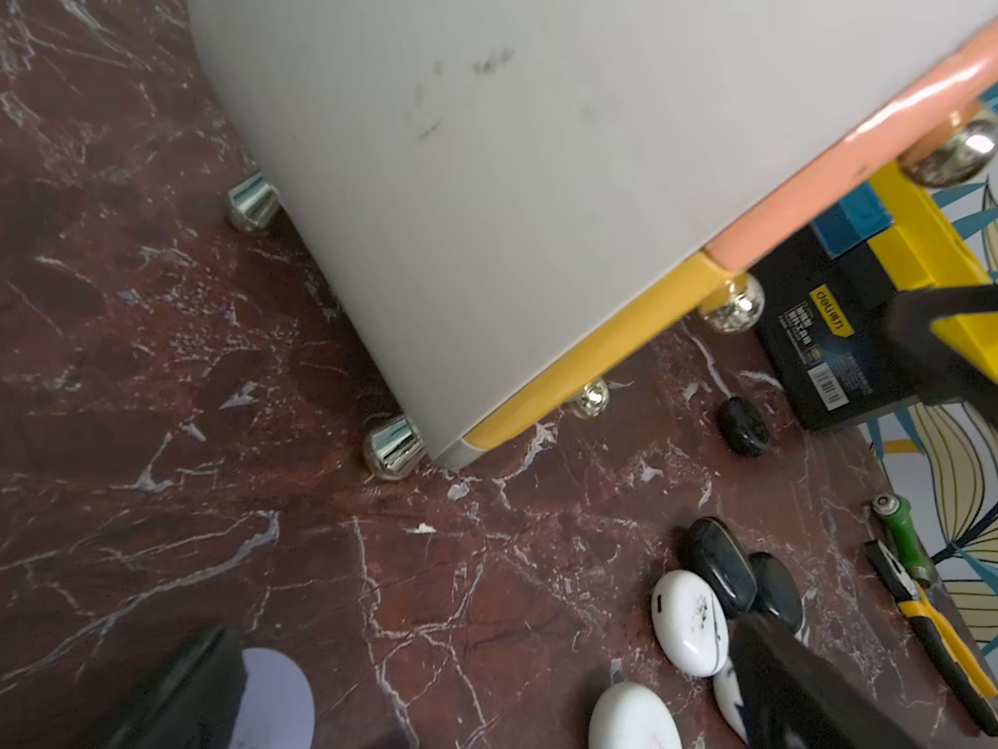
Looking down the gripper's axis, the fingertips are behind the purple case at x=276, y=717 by 0.025 m.
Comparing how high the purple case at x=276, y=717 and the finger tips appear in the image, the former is lower.
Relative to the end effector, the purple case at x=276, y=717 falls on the left.
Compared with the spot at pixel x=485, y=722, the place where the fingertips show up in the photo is higher.
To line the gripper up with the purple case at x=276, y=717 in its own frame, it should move 0.061 m left and 0.068 m down.
